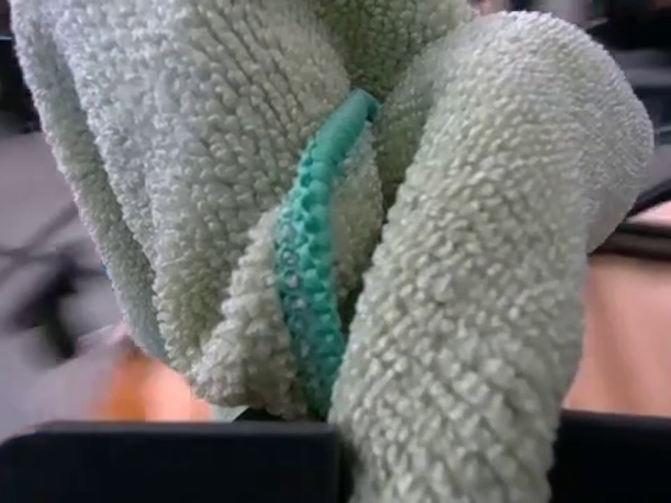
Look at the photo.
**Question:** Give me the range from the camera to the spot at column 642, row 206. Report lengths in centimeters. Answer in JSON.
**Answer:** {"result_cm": 60.0}

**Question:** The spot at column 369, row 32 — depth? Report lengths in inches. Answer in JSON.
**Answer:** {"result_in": 3.4}

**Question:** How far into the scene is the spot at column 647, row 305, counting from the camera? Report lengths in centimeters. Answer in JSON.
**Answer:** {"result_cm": 58.2}

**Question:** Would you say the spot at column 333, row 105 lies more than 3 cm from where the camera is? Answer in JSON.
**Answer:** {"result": true}

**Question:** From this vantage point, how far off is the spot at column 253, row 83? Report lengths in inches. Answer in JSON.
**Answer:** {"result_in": 2.9}

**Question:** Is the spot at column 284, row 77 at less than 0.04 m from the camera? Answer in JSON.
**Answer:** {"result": false}

